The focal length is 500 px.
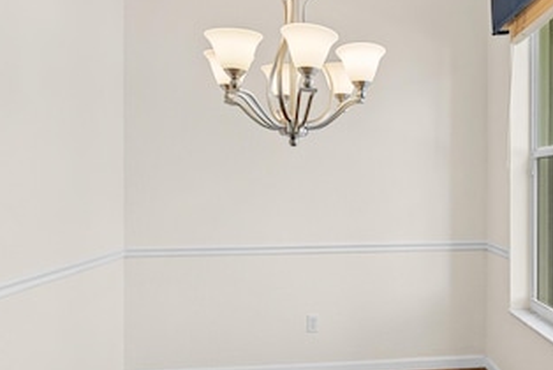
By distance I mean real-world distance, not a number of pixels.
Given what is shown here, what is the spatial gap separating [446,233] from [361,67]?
1789 millimetres

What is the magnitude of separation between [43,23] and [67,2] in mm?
243

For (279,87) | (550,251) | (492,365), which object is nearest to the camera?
(279,87)

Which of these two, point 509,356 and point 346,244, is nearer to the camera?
point 509,356

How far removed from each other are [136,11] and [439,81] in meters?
1.91

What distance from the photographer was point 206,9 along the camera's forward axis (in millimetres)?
3281

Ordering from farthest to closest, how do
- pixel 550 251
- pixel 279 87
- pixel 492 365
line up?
pixel 492 365 > pixel 550 251 > pixel 279 87

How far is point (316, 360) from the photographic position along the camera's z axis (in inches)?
128

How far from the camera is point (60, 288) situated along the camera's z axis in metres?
2.70

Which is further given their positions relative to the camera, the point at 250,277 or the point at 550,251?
the point at 250,277

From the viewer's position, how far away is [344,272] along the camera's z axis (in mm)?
3238

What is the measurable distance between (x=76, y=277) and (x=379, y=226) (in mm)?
1696

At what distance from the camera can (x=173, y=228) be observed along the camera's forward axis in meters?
3.31

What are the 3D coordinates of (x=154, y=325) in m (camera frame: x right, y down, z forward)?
(-0.70, 0.86, 3.34)

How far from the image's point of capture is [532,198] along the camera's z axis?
105 inches

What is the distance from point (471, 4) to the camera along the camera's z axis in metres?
3.14

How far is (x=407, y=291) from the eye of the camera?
3211 millimetres

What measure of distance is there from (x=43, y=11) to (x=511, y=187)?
2.51 metres

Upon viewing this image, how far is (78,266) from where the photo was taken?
2.83 meters

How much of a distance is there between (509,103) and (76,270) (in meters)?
2.48

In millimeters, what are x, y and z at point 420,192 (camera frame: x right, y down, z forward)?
(949, 52, 3182)

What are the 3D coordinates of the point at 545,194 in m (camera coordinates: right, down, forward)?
(1.48, 0.05, 2.54)

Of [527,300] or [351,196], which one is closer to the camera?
[527,300]
